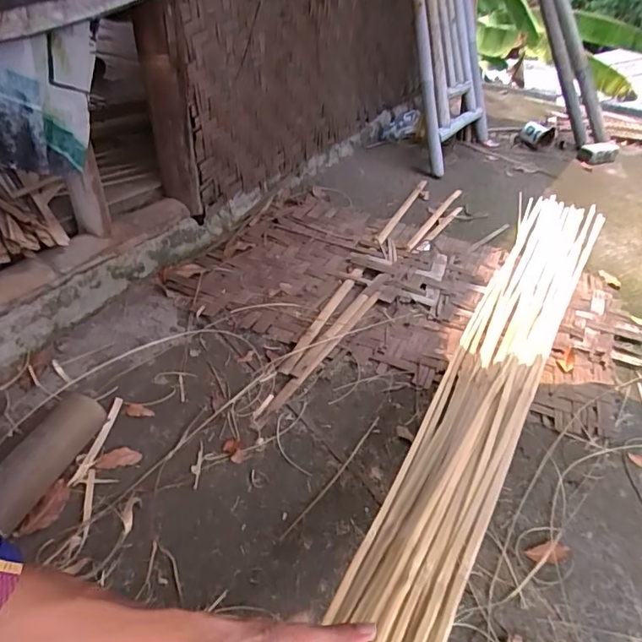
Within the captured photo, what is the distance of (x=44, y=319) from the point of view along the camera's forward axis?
1.066 meters

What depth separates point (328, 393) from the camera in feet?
3.508

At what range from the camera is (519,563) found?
2.652 ft

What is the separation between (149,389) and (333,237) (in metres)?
0.769

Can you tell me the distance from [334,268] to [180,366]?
1.734ft

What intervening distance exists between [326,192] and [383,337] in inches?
30.69

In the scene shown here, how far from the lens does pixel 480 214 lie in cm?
179.8

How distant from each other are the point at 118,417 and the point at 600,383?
3.405ft

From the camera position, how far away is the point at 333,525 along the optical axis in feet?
2.724

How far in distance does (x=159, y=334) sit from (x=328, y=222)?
69.8 centimetres

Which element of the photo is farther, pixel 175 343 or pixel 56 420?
pixel 175 343

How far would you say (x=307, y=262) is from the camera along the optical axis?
4.742 feet

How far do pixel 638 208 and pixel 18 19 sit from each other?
2.012 metres

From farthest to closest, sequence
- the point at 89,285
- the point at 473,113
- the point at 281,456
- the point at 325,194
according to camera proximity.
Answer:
1. the point at 473,113
2. the point at 325,194
3. the point at 89,285
4. the point at 281,456

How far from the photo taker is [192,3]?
3.463ft

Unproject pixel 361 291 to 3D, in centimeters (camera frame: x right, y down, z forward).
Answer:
(10.7, -7.8, 134.1)

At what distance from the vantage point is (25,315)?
1027mm

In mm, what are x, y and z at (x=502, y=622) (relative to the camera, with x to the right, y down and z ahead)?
(265, 440, 736)

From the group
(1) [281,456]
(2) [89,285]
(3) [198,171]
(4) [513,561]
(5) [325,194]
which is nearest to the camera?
(4) [513,561]

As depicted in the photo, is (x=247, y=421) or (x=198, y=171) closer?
(x=247, y=421)

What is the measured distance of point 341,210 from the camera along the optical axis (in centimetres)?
168.6

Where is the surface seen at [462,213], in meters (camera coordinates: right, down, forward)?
(0.494, -0.376, 1.758)

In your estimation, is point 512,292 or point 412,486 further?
point 512,292
